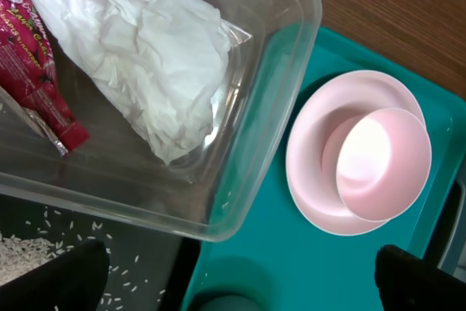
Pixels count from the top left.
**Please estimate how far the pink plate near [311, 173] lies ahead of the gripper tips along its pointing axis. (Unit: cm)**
20.9 centimetres more.

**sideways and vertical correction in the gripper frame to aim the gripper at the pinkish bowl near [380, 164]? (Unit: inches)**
It's 6.7 inches to the right and 3.5 inches down.

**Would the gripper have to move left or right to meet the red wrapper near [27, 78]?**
Left, no doubt.

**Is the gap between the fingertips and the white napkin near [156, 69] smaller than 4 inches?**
No.

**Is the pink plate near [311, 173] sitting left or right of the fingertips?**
The answer is right.

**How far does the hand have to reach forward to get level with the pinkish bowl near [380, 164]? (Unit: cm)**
The pinkish bowl near [380, 164]: 23.7 centimetres.

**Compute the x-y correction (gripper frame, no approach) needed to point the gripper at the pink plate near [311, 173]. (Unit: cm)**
The alignment correction needed for the pink plate near [311, 173] in the gripper's frame is 7.8 centimetres to the right and 8.6 centimetres down.

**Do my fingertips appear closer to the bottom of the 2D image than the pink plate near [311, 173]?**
Yes.

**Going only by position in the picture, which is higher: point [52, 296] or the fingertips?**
In the picture, the fingertips appear higher than point [52, 296].

